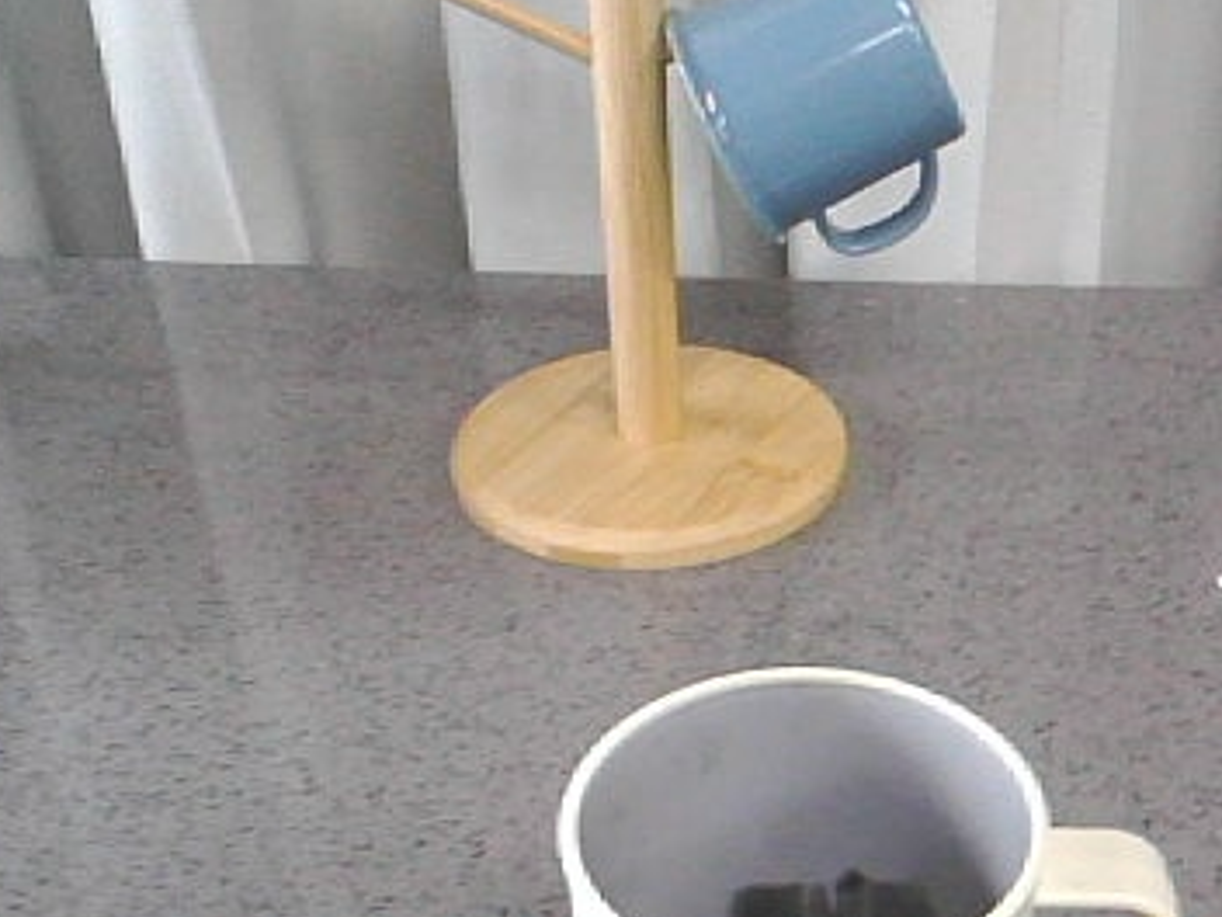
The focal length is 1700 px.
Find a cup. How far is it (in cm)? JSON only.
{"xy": [817, 81], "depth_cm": 48.1}
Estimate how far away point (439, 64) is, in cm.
68.7
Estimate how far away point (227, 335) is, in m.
0.643
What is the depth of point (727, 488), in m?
0.539
